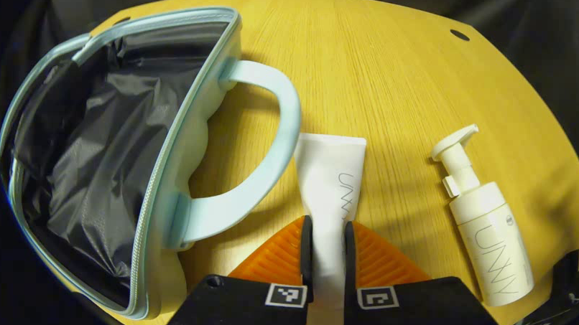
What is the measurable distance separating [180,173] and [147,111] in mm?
123

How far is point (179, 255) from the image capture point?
0.143 m

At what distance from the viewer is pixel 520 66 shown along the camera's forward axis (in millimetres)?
378

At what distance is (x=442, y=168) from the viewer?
180 mm

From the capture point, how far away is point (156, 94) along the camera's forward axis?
203mm

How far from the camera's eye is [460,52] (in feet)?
0.977

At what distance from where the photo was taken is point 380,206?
0.543ft

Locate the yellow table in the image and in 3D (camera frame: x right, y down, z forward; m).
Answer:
[392,78], at (0.126, -0.118, 0.246)

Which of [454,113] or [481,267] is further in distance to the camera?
[454,113]

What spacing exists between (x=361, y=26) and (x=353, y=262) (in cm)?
41.2

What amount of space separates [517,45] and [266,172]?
0.816 metres

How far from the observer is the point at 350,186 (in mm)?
154

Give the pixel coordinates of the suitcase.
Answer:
(90,156)

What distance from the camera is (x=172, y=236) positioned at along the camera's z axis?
0.111 m

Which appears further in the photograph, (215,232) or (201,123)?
(201,123)

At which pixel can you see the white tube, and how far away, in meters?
(330,185), 0.154 meters

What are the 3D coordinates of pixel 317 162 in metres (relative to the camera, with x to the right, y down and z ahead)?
(0.020, 0.000, 0.165)

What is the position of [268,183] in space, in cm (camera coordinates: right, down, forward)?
(-1.1, 1.3, 12.1)

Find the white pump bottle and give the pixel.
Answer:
(485, 222)

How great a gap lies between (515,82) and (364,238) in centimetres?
48.2

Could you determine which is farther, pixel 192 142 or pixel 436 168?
pixel 436 168
